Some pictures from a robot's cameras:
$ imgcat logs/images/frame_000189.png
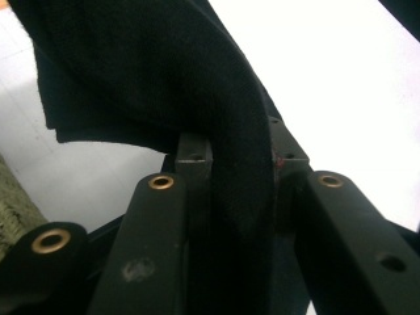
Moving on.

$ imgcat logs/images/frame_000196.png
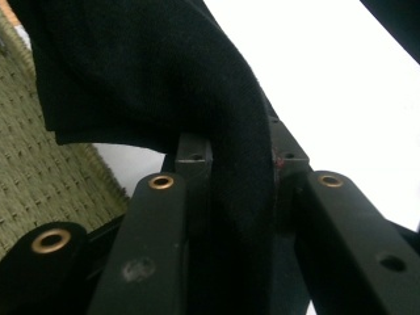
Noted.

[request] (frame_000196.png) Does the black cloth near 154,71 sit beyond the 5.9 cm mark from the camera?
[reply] yes
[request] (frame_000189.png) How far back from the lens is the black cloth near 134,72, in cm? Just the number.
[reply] 9.8
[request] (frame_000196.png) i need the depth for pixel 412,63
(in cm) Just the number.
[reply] 47.0
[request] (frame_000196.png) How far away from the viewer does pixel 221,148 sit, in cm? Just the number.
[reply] 9.1
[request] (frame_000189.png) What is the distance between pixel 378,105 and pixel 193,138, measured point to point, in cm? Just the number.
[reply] 34.5
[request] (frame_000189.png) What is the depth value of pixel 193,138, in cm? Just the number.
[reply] 9.7
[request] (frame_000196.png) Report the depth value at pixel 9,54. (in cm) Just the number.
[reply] 28.4
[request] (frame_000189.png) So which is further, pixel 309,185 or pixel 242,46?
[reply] pixel 242,46
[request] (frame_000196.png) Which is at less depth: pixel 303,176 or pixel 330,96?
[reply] pixel 303,176
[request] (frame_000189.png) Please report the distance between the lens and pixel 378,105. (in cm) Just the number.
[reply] 35.6
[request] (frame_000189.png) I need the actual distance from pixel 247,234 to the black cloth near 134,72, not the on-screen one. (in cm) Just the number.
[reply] 6.5
